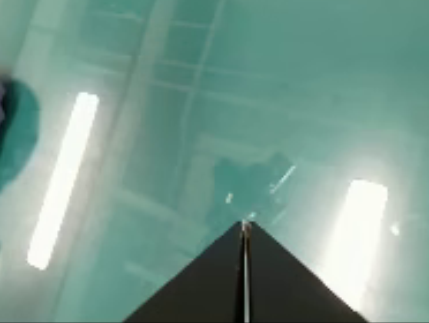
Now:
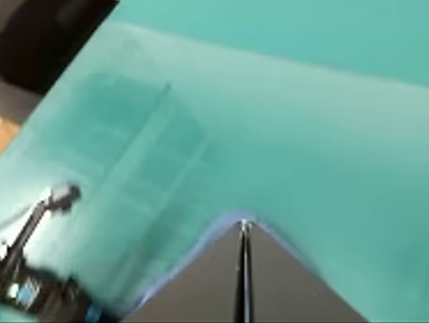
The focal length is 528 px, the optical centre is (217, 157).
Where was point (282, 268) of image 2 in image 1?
on the gripper
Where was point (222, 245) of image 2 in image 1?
on the gripper
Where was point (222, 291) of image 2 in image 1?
on the gripper
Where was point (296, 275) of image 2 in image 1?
on the gripper
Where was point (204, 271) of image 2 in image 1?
on the gripper
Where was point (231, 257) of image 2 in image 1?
on the gripper
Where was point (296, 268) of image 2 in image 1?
on the gripper
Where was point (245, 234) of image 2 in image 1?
on the gripper
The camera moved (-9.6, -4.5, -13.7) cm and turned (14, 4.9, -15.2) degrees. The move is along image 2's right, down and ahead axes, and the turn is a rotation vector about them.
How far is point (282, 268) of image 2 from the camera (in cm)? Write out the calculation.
Same point in image 1: it moves with the camera, so can't triangulate
Depth ≈ 13.2 cm
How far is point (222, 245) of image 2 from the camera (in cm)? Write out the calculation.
Same point in image 1: it moves with the camera, so can't triangulate
Depth ≈ 14.6 cm
